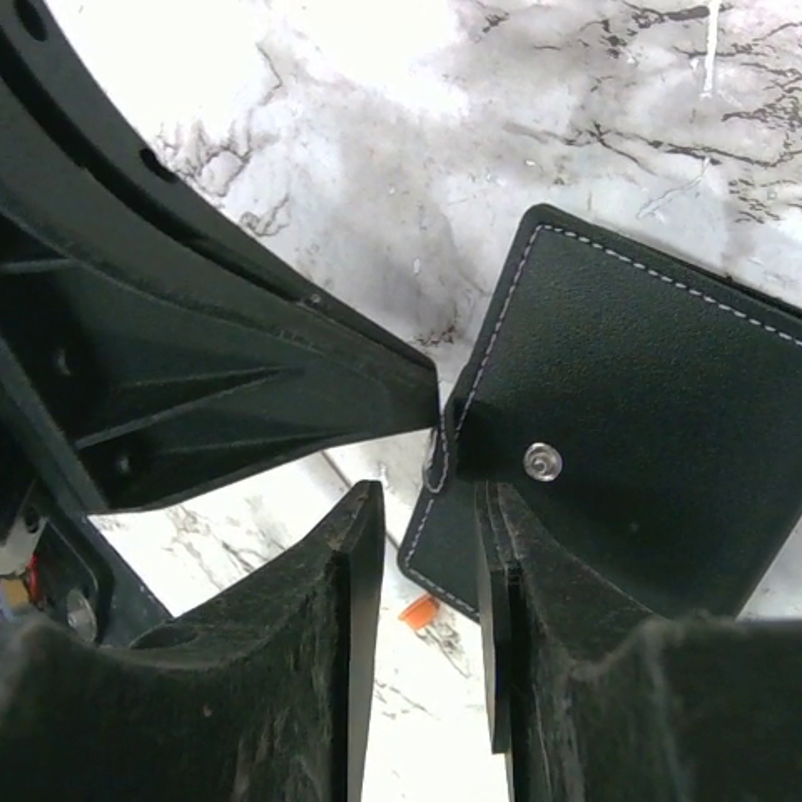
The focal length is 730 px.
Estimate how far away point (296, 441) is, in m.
0.17
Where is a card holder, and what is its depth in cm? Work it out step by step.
Location: (662, 410)
Opposite edges: (454, 387), (793, 527)
Span in the image = √((793 - 454)² + (527 - 387)²) = 367 px
True span ≈ 8.0 cm
Depth = focal length · true span / span in the image = 730 · 8.0 / 367 = 15.9 cm
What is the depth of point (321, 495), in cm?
26.0
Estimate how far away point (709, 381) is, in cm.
14.6
